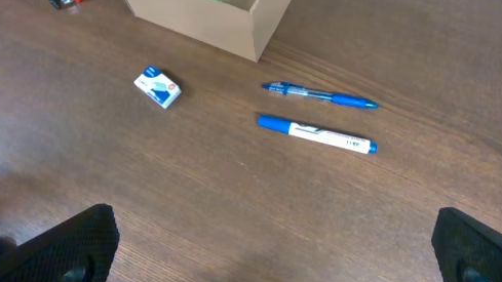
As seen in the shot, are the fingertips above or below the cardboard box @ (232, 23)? Below.
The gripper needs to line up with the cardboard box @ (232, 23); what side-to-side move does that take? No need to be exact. 2 inches to the left.
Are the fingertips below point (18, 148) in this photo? Yes.
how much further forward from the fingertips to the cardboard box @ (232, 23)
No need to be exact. About 12 inches.
